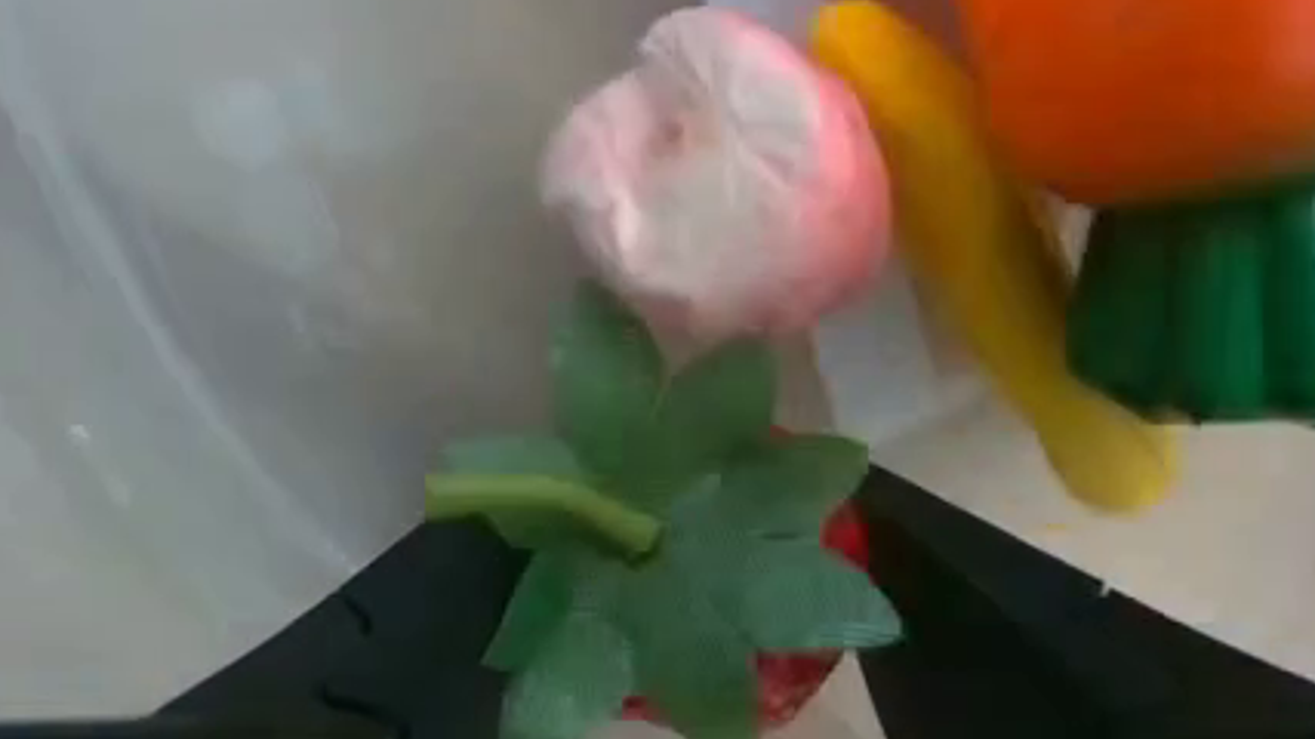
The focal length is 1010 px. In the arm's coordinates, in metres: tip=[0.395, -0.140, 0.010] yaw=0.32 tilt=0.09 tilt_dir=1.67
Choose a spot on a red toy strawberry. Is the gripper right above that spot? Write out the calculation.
Red toy strawberry: at (685, 568)
Spot straight below the gripper: (715, 512)
Error right in the image ≈ -0.005 m
Error up in the image ≈ 0.005 m, ignoring height (the point only appears below the landing spot because of the viewpoint)
Image right, in the arm's axes = (cos(yaw), sin(yaw)) = (cos(0.32), sin(0.32)) = (0.949, 0.315)
Image up, in the arm's axes = (-sin(yaw), cos(yaw)) = (-0.315, 0.949)
Move = error right · image right + error up · image up = -0.005 · (0.949, 0.315) + 0.005 · (-0.315, 0.949) = (-0.006, 0.003) m
Target = tip + move = (0.395, -0.140) + (-0.006, 0.003) = (0.389, -0.137) m
Length of the move = √((-0.006)² + 0.003²) = 0.007 m
Lined up (within 0.02 m)? 0.007 < 0.02, so yes
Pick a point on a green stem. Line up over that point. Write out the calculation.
Green stem: at (1264, 303)
Spot straight below the gripper: (715, 512)
Error right in the image ≈ 0.044 m
Error up in the image ≈ 0.028 m
Image right, in the arm's axes = (cos(yaw), sin(yaw)) = (cos(0.32), sin(0.32)) = (0.949, 0.315)
Image up, in the arm's axes = (-sin(yaw), cos(yaw)) = (-0.315, 0.949)
Move = error right · image right + error up · image up = 0.044 · (0.949, 0.315) + 0.028 · (-0.315, 0.949) = (0.033, 0.040) m
Target = tip + move = (0.395, -0.140) + (0.033, 0.040) = (0.428, -0.100) m
Length of the move = √(0.033² + 0.040²) = 0.052 m
Lined up before moving (within 0.02 m)? 0.052 ≥ 0.02, so no
